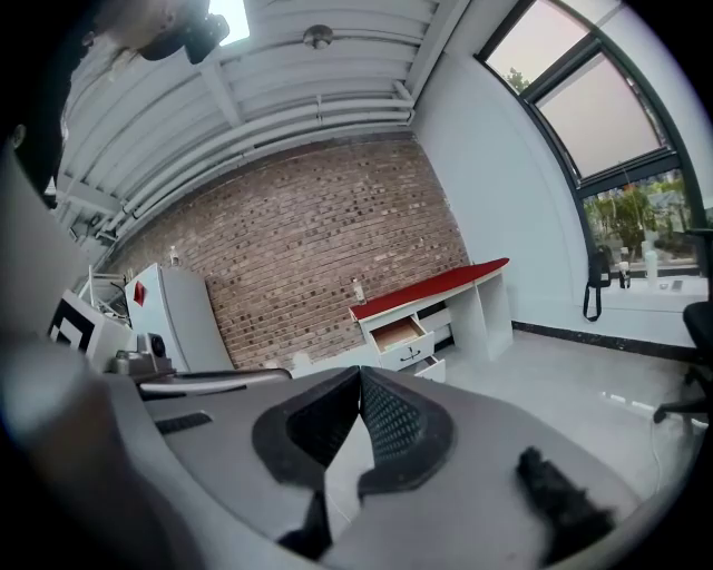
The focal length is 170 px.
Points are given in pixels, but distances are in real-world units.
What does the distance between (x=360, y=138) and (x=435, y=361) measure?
227.8 centimetres

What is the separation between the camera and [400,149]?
5.381 feet

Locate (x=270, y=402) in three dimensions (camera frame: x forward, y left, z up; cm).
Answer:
(5.6, 3.8, -5.0)

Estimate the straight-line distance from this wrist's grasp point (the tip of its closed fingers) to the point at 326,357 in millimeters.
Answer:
1531

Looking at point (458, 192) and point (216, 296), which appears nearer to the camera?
point (216, 296)

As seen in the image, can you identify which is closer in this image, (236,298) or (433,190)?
(236,298)

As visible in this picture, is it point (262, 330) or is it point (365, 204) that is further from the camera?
point (365, 204)

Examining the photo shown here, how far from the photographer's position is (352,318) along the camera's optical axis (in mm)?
1508

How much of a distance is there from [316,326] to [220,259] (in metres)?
1.153

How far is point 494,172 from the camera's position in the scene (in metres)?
1.026

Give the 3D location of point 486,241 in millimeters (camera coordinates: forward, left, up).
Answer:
(1398, -1234, 415)

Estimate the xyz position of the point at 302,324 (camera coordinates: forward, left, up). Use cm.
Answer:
(144.2, 52.3, -37.2)

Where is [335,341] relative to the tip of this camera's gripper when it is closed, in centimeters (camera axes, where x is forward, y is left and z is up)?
(137.4, 21.9, -47.9)

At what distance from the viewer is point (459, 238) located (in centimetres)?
169.6

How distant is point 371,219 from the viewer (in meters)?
1.560

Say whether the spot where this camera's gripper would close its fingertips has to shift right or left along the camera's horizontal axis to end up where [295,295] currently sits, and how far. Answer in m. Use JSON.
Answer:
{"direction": "left", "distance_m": 0.572}

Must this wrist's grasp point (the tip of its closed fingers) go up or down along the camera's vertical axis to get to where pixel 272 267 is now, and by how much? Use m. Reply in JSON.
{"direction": "up", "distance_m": 0.194}

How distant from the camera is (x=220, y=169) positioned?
51.01 inches

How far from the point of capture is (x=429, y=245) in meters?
1.637

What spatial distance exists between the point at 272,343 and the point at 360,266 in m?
1.086

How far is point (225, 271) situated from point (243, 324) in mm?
538

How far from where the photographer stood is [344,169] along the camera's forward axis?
153.8cm

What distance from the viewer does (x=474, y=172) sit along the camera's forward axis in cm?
121.1

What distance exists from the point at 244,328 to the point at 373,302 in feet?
4.014

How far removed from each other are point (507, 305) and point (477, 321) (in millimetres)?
322
